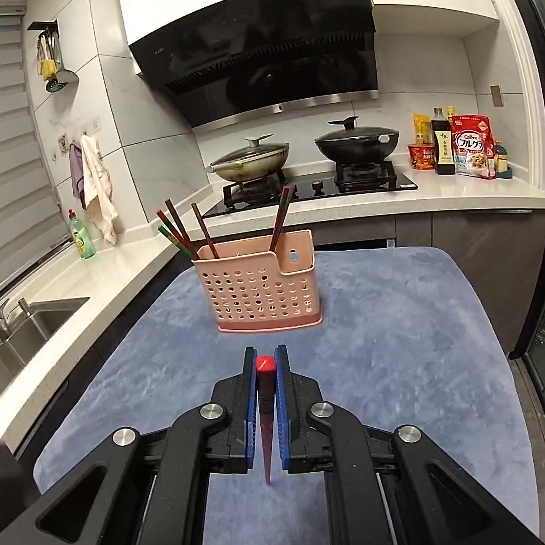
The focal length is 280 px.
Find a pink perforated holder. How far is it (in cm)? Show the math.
Position in the image: (257, 290)
Opposite edges: (206, 293), (314, 276)
Span in the image = sqrt((314 - 206)^2 + (293 - 276)^2) = 109 px
True span: about 17.6 cm
Distance from the camera = focal length * true span / span in the image = 280 * 17.6 / 109 = 45.2 cm
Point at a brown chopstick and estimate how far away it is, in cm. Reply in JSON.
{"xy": [206, 234], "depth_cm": 46.6}
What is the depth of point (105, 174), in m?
0.852
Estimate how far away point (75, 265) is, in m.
0.994
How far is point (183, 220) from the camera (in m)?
1.061
